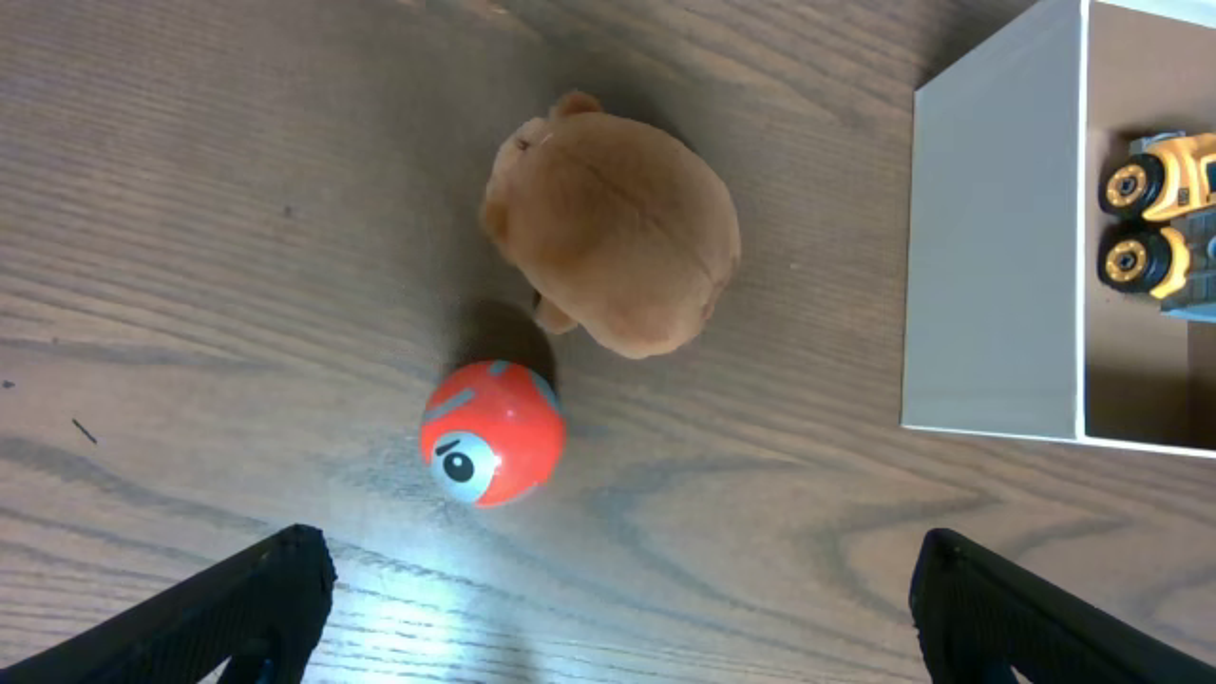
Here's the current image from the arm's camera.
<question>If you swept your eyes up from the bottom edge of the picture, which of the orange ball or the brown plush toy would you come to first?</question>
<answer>the orange ball</answer>
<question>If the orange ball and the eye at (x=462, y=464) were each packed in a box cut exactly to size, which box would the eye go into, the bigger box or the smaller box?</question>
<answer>the smaller box</answer>
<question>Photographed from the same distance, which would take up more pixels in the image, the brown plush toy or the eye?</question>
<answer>the brown plush toy</answer>
